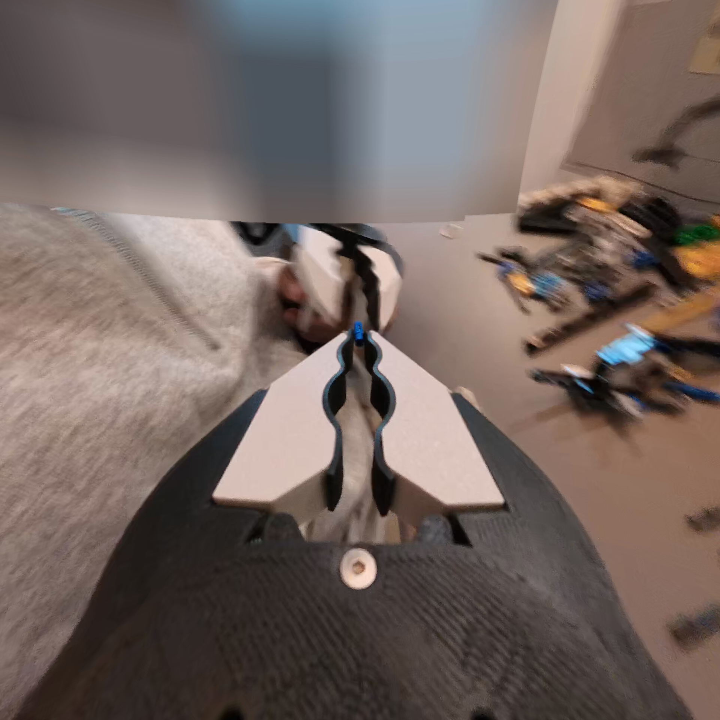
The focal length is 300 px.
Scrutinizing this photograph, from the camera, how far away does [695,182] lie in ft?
0.674

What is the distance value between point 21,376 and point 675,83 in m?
0.394

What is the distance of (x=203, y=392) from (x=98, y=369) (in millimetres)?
47

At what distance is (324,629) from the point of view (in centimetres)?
4.3

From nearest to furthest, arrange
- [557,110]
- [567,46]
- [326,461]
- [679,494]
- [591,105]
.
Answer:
1. [326,461]
2. [679,494]
3. [591,105]
4. [557,110]
5. [567,46]

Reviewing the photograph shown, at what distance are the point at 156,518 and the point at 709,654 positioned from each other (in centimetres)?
21.8

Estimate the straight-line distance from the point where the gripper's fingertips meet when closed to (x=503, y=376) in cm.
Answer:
13.0

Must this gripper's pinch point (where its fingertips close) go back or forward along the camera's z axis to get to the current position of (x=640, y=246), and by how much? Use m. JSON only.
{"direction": "forward", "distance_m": 0.066}

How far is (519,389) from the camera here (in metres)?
0.213

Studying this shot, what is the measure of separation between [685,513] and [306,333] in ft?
0.854

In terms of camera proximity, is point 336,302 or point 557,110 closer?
point 336,302

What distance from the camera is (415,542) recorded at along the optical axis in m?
0.057

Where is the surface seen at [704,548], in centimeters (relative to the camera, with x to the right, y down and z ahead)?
(16.0, 8.7, 14.0)

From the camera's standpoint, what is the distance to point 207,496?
2.54 inches

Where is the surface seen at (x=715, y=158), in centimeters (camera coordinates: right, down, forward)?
(22.6, -12.8, 19.2)

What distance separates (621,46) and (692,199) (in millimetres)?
129

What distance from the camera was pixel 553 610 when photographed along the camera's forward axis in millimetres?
45

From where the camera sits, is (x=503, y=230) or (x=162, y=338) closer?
(x=162, y=338)

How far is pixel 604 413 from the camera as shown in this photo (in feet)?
0.602

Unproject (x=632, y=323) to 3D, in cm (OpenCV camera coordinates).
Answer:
(18.0, -2.4, 20.0)

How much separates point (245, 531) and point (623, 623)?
2.56 inches

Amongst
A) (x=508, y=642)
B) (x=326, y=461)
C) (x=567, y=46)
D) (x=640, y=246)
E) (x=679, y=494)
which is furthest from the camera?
(x=567, y=46)

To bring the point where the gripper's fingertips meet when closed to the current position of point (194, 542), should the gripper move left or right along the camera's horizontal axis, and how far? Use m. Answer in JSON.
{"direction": "left", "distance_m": 0.031}

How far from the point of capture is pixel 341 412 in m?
0.259

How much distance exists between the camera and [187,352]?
0.564ft

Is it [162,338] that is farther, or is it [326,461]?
[162,338]

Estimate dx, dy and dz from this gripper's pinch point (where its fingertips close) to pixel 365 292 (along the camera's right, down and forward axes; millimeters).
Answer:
(3, -29, 43)
